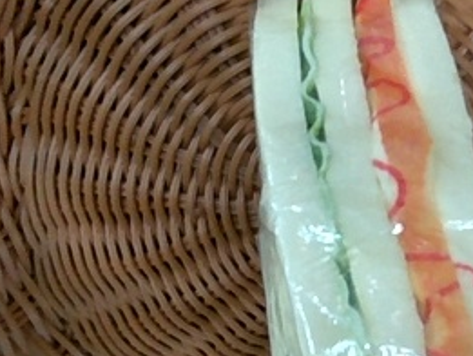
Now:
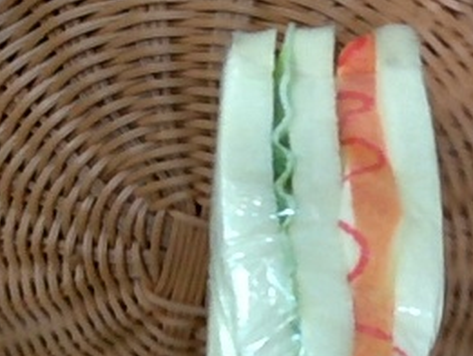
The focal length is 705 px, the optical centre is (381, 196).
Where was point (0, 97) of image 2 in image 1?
[116, 50]
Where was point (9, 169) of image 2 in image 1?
[128, 124]
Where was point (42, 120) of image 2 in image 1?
[159, 71]
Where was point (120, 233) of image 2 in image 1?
[241, 183]
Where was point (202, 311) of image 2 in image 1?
hidden
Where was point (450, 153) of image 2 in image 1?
out of view
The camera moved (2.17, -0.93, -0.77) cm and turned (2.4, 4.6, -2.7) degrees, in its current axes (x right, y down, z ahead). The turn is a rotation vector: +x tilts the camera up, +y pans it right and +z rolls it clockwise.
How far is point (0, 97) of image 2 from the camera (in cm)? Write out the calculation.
Match in image 1: (116, 50)
Lens distortion: small
With the camera's turn undone = (116, 50) rotated by (-2.4, -4.6, 2.7) degrees = (59, 62)
Disparity in x = 59 − 0 = 59 px
Pixels from centre = 59 − 381 = -322 px
Depth = (focal length × move right − pixels from centre × move ahead) ÷ disparity = (705 × 2.17 − (-322) × (-0.77)) ÷ 59 = (1529.85 − 247.94) ÷ 59 = 1281.91 ÷ 59 = 21.7 cm
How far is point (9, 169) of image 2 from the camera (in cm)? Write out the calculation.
Match in image 1: (128, 124)
Lens distortion: small
With the camera's turn undone = (128, 124) rotated by (-2.4, -4.6, 2.7) degrees = (66, 138)
Disparity in x = 66 − 9 = 57 px
Pixels from centre = 66 − 381 = -315 px
Depth = (focal length × move right − pixels from centre × move ahead) ÷ disparity = (705 × 2.17 − (-315) × (-0.77)) ÷ 57 = (1529.85 − 242.55) ÷ 57 = 1287.3 ÷ 57 = 22.6 cm
